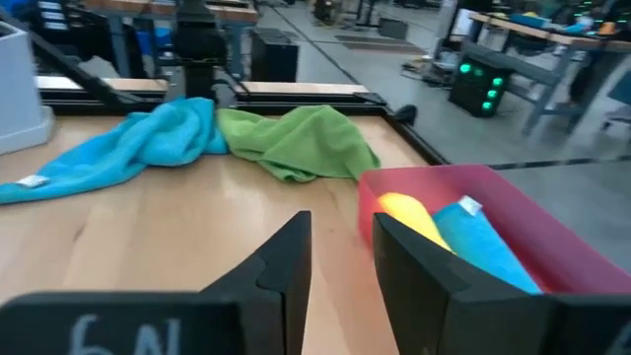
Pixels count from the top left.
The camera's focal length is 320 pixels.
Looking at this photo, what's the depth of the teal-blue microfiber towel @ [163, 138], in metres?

0.440 metres.

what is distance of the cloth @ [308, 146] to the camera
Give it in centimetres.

44.7 centimetres.

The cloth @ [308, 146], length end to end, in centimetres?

19.5 centimetres.

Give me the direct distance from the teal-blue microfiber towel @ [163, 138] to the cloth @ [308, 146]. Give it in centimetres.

20.1 centimetres.

